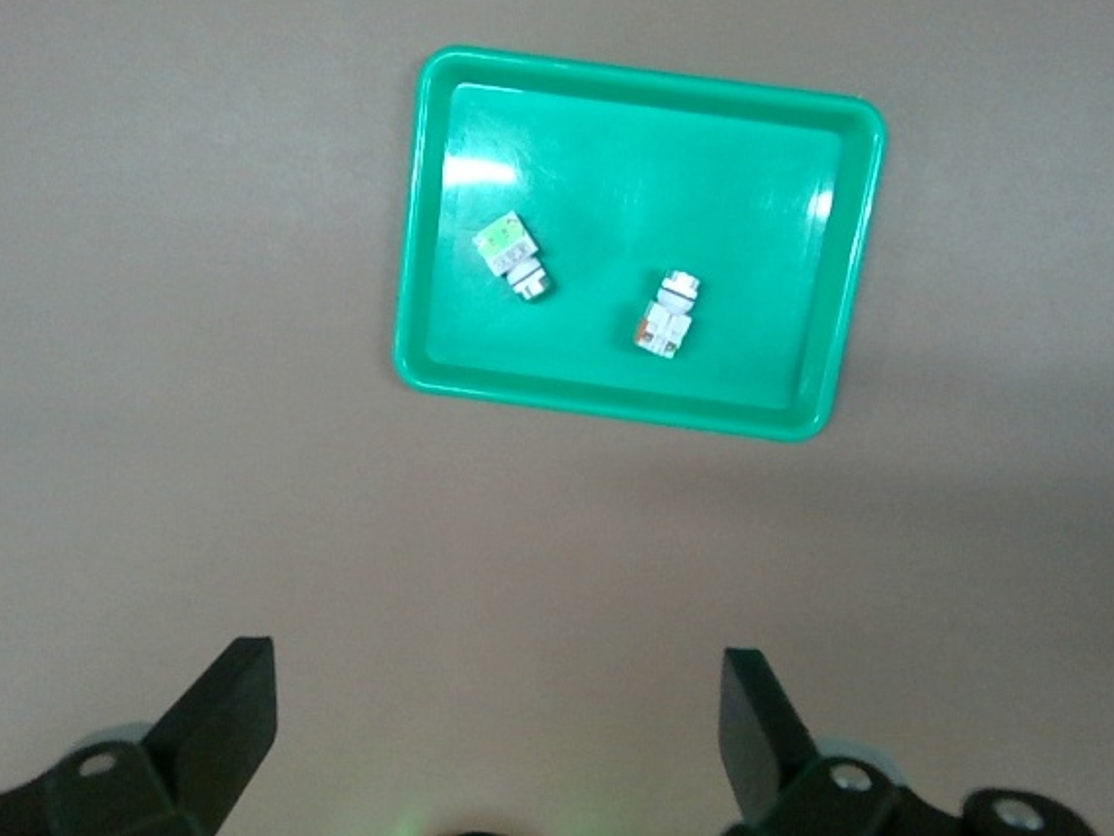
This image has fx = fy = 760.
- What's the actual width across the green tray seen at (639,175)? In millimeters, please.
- That'd be about 333 millimeters.
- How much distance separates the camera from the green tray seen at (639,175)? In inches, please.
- Around 22.5 inches.
